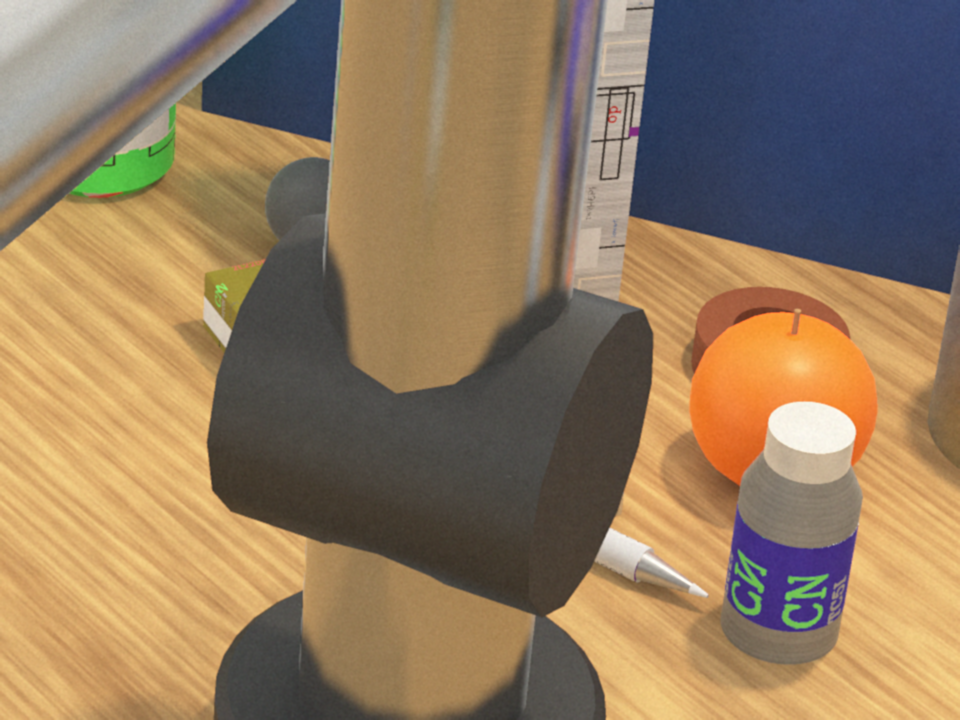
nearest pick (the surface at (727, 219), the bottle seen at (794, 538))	bottle seen at (794, 538)
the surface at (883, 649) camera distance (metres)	1.17
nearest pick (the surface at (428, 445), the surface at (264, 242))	surface at (428, 445)
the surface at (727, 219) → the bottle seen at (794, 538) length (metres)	0.28
